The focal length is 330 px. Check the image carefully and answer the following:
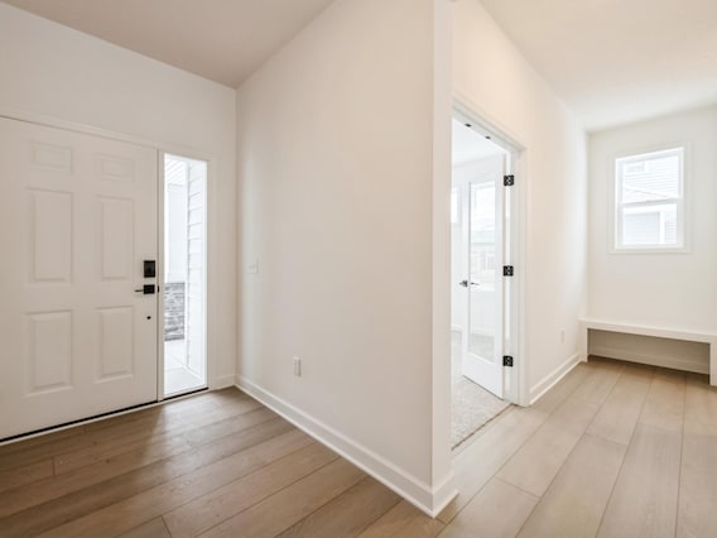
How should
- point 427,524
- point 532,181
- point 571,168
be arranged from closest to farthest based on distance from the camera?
1. point 427,524
2. point 532,181
3. point 571,168

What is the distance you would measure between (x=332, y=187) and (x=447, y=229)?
0.82 metres

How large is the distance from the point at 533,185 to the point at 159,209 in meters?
3.15

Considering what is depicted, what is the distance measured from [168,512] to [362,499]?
908mm

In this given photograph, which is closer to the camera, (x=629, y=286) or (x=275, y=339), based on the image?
(x=275, y=339)

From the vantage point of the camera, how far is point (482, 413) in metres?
2.54

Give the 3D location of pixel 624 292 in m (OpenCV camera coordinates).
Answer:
(3.21, 0.28, 3.99)

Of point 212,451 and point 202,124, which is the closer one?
point 212,451

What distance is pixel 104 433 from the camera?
217 centimetres

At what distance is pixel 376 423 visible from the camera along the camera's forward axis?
180 cm

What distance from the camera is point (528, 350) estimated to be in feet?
8.90

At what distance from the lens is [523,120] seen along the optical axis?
8.73 ft

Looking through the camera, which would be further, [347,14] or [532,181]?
[532,181]

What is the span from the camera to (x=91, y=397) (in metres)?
2.35

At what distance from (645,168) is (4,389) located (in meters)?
6.26

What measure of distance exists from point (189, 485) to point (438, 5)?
2.66 meters

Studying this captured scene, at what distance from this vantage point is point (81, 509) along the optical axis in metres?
1.50

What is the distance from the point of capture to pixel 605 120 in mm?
3833

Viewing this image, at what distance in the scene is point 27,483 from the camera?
1671mm

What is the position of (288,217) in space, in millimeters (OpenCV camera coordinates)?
(-530, -385, 2439)

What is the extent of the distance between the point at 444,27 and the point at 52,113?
2.59 meters

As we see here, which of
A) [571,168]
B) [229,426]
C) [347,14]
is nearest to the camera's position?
[347,14]

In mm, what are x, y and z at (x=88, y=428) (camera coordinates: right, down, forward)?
(-1882, 1113, 2237)
